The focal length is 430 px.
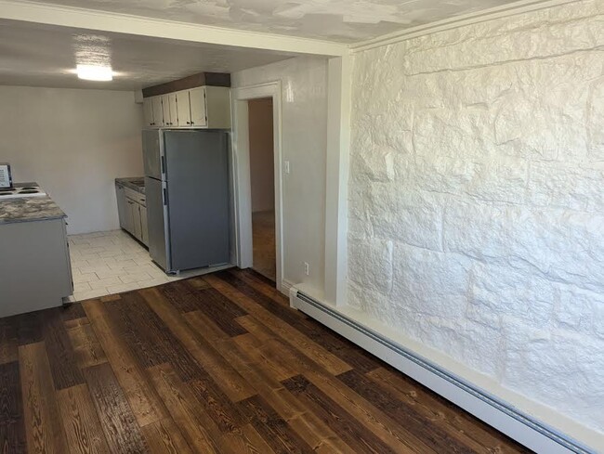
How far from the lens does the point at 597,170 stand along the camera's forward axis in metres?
1.83

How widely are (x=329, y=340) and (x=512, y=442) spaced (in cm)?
138

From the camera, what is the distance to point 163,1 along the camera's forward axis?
6.05 feet

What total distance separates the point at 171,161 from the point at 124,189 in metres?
2.22

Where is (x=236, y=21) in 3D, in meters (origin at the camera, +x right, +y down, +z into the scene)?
(-0.33, -1.05, 2.21)

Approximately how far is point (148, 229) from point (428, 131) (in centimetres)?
378

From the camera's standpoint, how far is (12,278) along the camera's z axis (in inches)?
144

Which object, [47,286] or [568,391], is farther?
[47,286]

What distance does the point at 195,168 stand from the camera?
456cm

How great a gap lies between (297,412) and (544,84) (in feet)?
6.84

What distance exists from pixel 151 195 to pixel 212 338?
2143 millimetres

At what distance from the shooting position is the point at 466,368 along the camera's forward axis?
97.3 inches

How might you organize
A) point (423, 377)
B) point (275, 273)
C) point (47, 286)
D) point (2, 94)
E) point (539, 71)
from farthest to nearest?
point (2, 94), point (275, 273), point (47, 286), point (423, 377), point (539, 71)

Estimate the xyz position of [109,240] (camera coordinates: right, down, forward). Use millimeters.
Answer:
(-2718, 196, 6102)

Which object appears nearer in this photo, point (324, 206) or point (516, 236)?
point (516, 236)

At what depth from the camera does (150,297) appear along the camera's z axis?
4082mm

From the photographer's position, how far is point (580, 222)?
1.90m

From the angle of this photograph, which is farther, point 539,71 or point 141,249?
point 141,249

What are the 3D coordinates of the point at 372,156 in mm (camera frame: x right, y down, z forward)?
(472, -475, 2910)

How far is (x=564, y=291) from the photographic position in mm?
1999

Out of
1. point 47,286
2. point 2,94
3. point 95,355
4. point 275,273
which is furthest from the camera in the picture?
point 2,94

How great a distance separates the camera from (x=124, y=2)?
1.84 meters

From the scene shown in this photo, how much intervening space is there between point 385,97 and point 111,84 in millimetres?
4093
